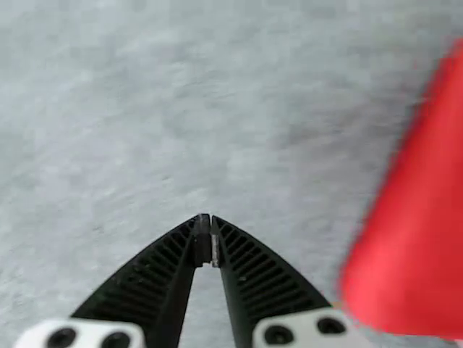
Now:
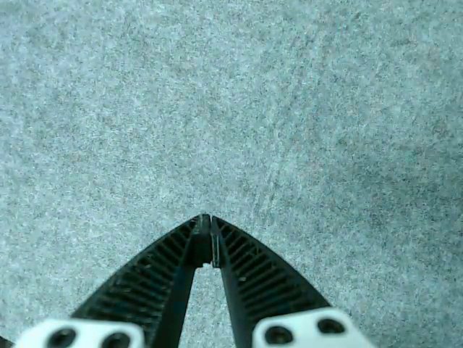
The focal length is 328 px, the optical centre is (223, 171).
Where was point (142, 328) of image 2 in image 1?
on the gripper
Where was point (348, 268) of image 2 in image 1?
hidden
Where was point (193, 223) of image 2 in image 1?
on the gripper
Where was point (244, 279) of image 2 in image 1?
on the gripper
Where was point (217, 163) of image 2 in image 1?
hidden
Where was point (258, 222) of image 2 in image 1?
hidden
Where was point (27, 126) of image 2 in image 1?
out of view
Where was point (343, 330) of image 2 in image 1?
on the gripper
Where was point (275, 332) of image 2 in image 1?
on the gripper
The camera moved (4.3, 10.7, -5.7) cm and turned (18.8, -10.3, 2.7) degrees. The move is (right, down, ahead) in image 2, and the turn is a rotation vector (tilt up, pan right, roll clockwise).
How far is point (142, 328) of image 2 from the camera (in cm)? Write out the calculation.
In image 1: it moves with the camera, so can't triangulate
Estimated depth ≈ 7.6 cm
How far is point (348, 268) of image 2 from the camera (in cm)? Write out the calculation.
In image 1: hidden, so can't triangulate
Estimated depth ≈ 21.3 cm
